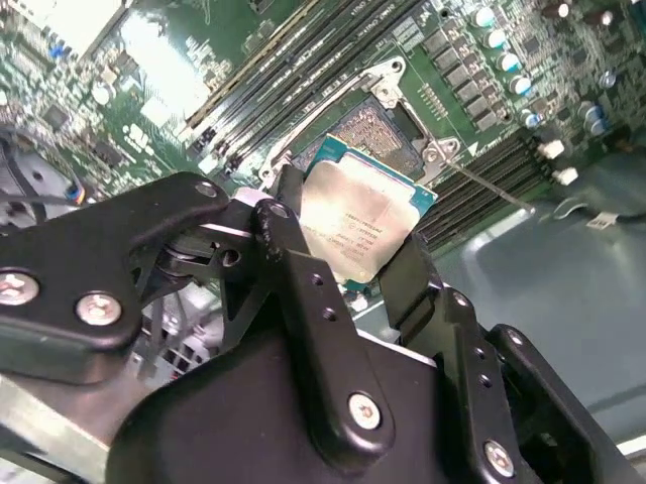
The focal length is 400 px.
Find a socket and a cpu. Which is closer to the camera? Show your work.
Socket: at (379, 126), depth ≈ 22.2 cm
Cpu: at (360, 220), depth ≈ 14.2 cm
Compare the depths: 14.2 < 22.2
Answer: cpu
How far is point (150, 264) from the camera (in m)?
0.088
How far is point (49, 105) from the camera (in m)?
0.220
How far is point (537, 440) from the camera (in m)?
0.094
